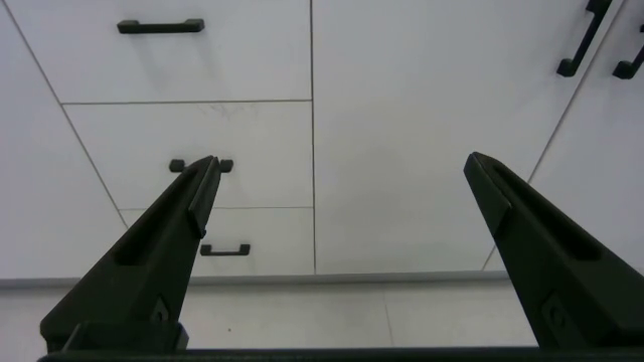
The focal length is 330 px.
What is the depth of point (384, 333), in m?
0.762
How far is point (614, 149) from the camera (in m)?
0.560
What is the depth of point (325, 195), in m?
0.610
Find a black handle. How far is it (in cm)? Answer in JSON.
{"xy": [193, 25], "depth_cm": 40.5}
